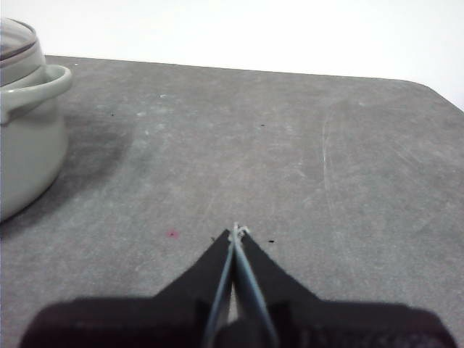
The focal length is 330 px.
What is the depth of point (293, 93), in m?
0.62
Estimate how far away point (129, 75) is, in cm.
64.3
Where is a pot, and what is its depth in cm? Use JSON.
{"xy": [25, 131], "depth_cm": 25.9}
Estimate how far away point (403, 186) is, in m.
0.38
